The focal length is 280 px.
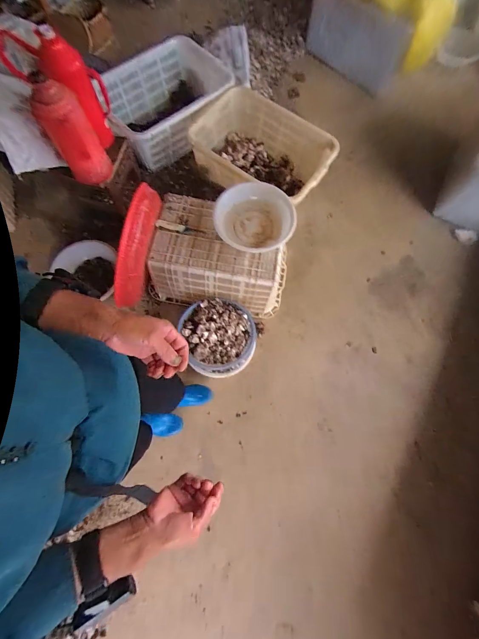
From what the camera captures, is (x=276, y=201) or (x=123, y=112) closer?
(x=276, y=201)

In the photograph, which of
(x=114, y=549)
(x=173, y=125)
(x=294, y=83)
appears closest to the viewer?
(x=114, y=549)

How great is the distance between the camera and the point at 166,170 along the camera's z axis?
4.683ft

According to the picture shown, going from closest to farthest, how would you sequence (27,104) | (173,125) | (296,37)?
(27,104) → (173,125) → (296,37)

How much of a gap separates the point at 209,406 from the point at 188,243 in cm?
68.8

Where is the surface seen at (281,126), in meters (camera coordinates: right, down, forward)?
(0.214, -0.982, 1.426)

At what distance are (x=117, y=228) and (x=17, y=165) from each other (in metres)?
0.525

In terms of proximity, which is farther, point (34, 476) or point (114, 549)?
point (114, 549)

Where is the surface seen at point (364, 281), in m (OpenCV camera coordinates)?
(0.636, -0.194, 1.423)

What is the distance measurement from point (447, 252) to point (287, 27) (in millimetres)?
1704

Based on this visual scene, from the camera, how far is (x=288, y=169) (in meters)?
1.443

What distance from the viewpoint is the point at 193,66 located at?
4.781 ft

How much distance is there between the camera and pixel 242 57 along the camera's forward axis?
1512 millimetres

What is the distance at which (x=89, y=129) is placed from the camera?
1.094 meters

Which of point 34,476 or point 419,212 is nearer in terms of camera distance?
point 34,476

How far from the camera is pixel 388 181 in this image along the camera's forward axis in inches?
59.21

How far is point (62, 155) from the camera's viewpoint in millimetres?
1086

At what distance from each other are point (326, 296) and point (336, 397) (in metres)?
0.502

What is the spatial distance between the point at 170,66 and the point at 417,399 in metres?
2.074

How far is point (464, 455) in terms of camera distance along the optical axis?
3.824 ft

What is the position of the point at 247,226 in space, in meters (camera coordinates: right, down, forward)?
(0.032, -0.360, 1.089)

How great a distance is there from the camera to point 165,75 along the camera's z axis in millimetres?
1538

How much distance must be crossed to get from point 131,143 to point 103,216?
0.408 metres
